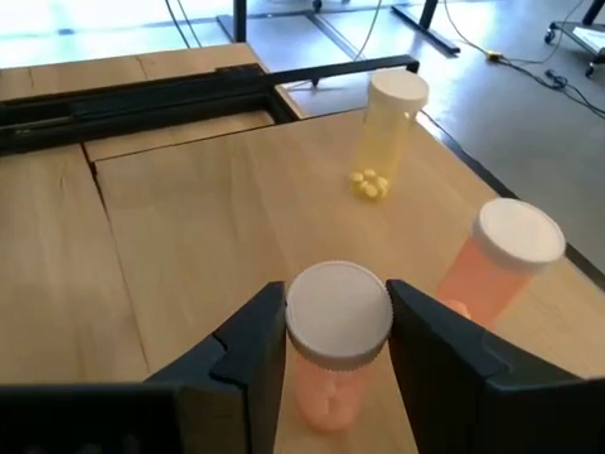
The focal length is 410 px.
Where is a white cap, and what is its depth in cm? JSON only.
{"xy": [334, 314], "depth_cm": 9.3}
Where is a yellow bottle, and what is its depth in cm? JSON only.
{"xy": [391, 116], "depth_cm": 17.9}
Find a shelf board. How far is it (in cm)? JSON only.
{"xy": [193, 216], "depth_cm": 19.4}
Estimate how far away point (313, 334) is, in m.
0.090
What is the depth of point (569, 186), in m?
1.906
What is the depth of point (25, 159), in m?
0.413
